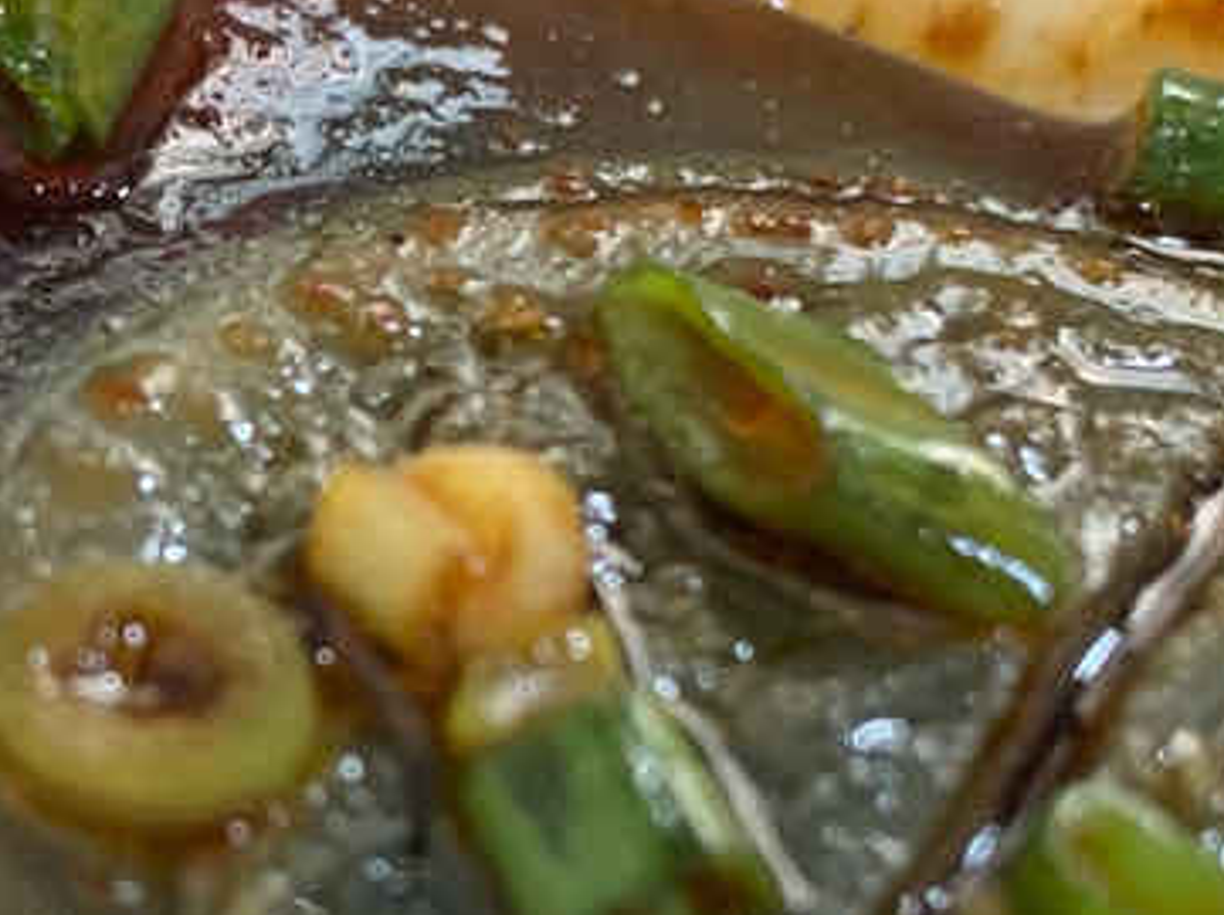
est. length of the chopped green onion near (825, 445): 0.01 meters
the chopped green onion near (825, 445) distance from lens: 0.09 meters
